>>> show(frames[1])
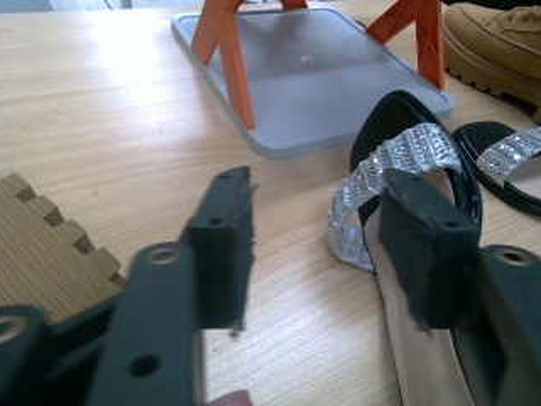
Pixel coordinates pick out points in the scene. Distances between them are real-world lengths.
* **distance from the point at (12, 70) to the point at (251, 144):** 9in.
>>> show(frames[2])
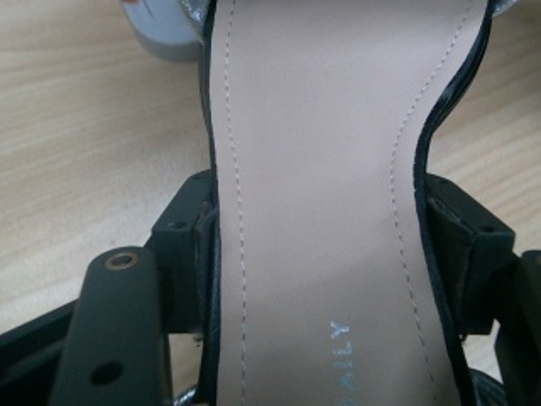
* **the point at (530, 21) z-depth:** 8in.
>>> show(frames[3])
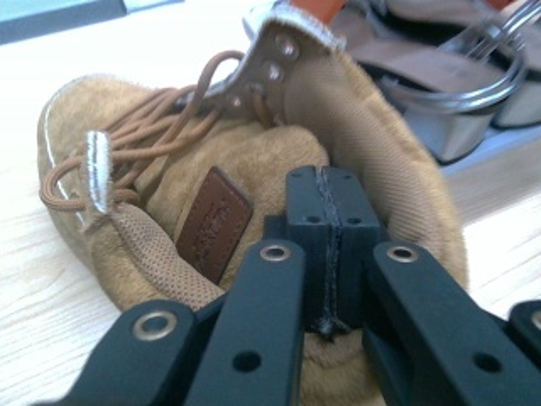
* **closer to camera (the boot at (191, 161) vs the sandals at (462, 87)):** The boot.
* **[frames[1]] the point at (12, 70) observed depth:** 13in.
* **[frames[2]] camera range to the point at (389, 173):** 3in.
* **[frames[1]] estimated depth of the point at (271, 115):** 13in.
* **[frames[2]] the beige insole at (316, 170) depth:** 3in.
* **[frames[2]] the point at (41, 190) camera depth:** 6in.
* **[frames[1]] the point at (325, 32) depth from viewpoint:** 18in.
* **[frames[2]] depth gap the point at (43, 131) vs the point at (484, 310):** 4in.
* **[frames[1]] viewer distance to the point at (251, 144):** 12in.
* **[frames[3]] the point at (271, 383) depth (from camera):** 2in.
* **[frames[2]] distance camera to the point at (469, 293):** 3in.
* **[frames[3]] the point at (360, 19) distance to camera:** 13in.
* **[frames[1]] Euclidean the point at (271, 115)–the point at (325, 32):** 8in.
